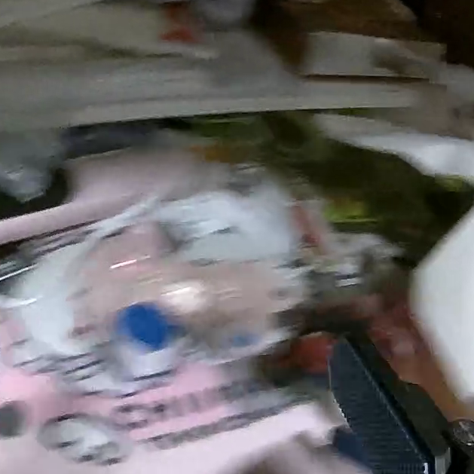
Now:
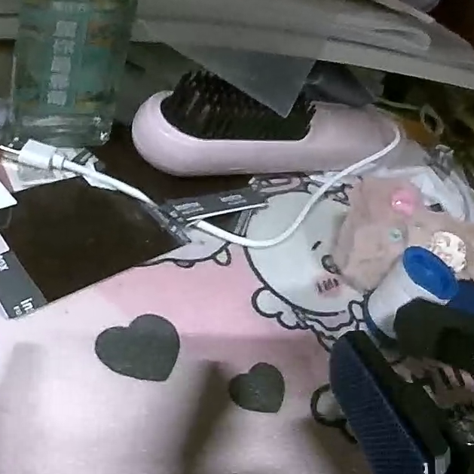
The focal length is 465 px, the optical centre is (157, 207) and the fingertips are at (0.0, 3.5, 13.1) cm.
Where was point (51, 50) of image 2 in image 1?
out of view
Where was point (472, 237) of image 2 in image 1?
[223, 278]
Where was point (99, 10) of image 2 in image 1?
out of view
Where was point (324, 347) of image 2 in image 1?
[67, 384]
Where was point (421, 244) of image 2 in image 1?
[147, 299]
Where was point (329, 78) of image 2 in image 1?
[107, 130]
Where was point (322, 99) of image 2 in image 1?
[98, 150]
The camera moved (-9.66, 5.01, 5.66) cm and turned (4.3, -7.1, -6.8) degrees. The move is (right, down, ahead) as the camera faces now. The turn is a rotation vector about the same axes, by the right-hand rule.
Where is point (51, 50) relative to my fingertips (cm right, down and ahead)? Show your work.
Match in image 1: out of view, so can't triangulate
Depth: about 19.7 cm
Right of the camera: about -4.8 cm
Down from the camera: about -7.1 cm
From the fingertips = (right, down, depth) - fingertips = (-4.8, -7.1, 19.7) - (0.0, 3.5, 13.1) = (-4.8, -10.6, 6.6) cm
Between the fingers? no
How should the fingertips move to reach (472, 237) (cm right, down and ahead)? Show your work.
Match in image 1: (223, 278)
Lens distortion: too large to triangulate
Depth: about 19.2 cm
Right of the camera: about 15.7 cm
Down from the camera: about 1.5 cm
From the fingertips = (right, down, depth) - fingertips = (15.7, 1.5, 19.2) - (0.0, 3.5, 13.1) = (15.7, -2.0, 6.1) cm
Between the fingers? no
